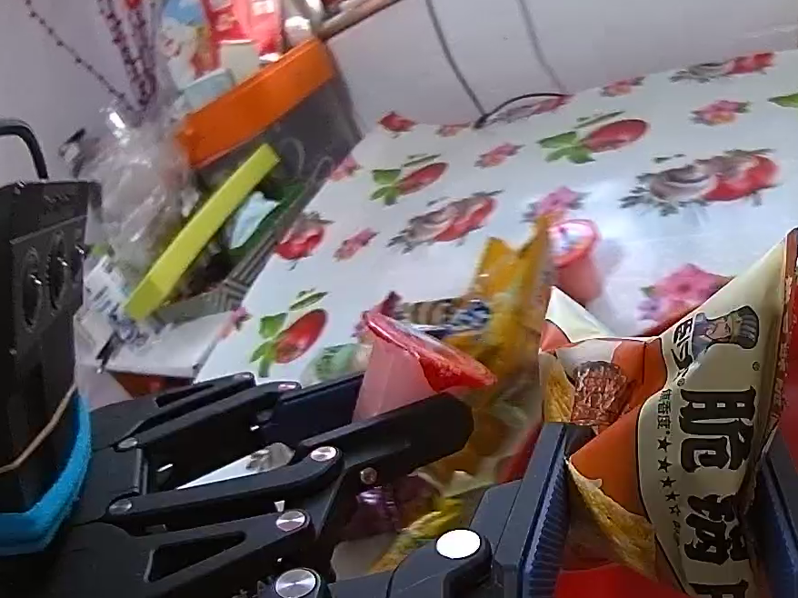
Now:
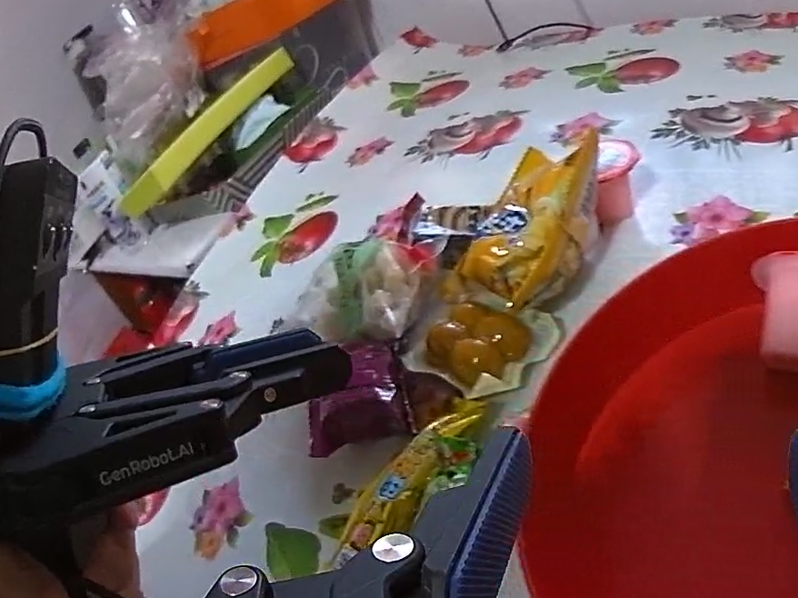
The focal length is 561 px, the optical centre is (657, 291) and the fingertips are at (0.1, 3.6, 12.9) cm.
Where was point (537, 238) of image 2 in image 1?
[496, 335]
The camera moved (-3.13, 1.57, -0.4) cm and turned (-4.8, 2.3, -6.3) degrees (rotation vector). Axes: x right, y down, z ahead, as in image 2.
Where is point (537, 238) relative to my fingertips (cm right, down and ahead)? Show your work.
Match in image 1: (496, 335)
Lens distortion: small
With the camera's turn undone = (496, 335) rotated by (4.8, -2.3, 6.3) degrees = (470, 269)
Parallax in x = 470 - 537 = -67 px
Pixels from centre = 470 - 657 = -187 px
Depth = (focal length * move right - pixels from centre * move ahead) / parallax = (561 * (-3.13) - (-187) * (-0.4)) / (-67) = (-1755.93 - 74.8) / (-67) = -1830.73 / (-67) = 27.3 cm
Right of the camera = (x - centre x) * depth / focal length = (537 - 657) * 27.3 / 561 = -5.8 cm
Down from the camera = (y - centre y) * depth / focal length = (238 - 291) * 27.3 / 561 = -2.6 cm
From the fingertips = (right, down, depth) - fingertips = (-5.8, -2.6, 27.3) - (0.1, 3.6, 12.9) = (-5.9, -6.2, 14.4) cm
Would closing now pinch that exact spot? no
